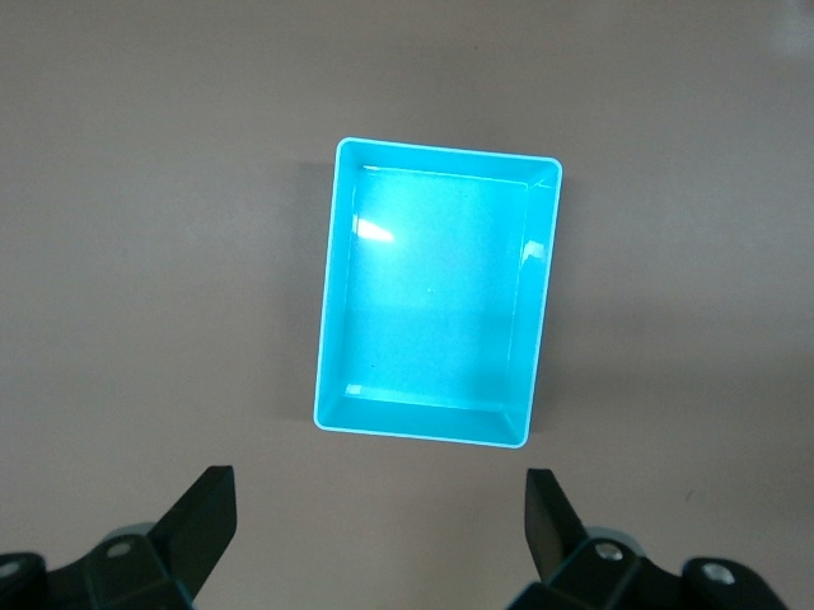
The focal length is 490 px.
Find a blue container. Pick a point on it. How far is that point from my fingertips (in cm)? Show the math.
Where the fingertips would meet: pixel (380, 496), depth ≈ 16.4 cm
Blue container: pixel (434, 299), depth ≈ 63.9 cm
Forward = object depth − fingertip depth = 63.9 − 16.4 = 47.5 cm
Right of the fingertips ≈ 4.0 cm
Down from the fingertips ≈ -7.7 cm
Total distance = √(forward² + right² + down²) = √(47.5² + 4.0² + (-7.7)²) = 48.3 cm
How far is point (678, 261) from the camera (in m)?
0.64
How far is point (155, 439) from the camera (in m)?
0.66
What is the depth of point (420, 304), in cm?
63.9
